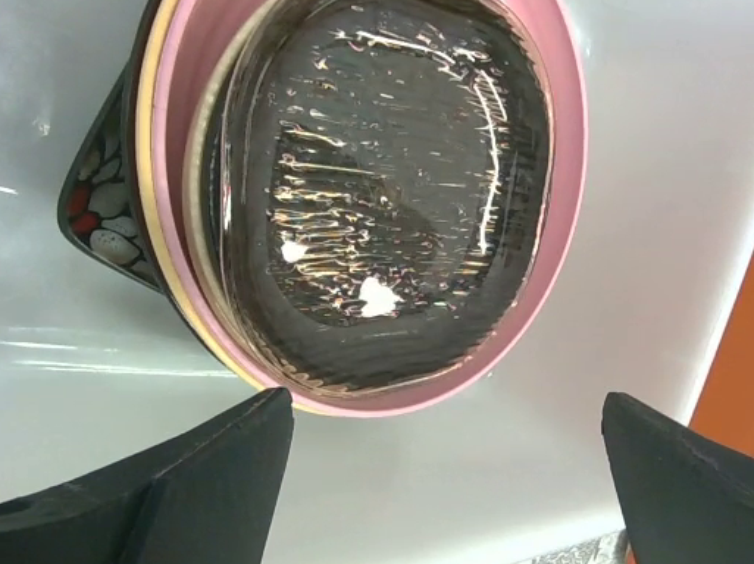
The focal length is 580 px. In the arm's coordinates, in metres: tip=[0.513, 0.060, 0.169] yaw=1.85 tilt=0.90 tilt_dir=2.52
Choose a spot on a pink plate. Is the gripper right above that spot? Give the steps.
Pink plate: pixel (216, 5)
Where the gripper would land: (293, 328)
Gap right in the picture ≈ -0.012 m
Gap up in the picture ≈ 0.098 m
Picture right, in the arm's axes = (cos(yaw), sin(yaw)) = (cos(1.85), sin(1.85)) = (-0.276, 0.961)
Picture up, in the arm's axes = (-sin(yaw), cos(yaw)) = (-0.961, -0.276)
Move = gap right × picture right + gap up × picture up = -0.012 × (-0.276, 0.961) + 0.098 × (-0.961, -0.276) = (-0.091, -0.039) m
Target = tip + move = (0.513, 0.060) + (-0.091, -0.039) = (0.422, 0.021) m
Length of the move = √((-0.091)² + (-0.039)²) = 0.099 m
Lined up (within 0.02 m)? 0.099 ≥ 0.02, so no
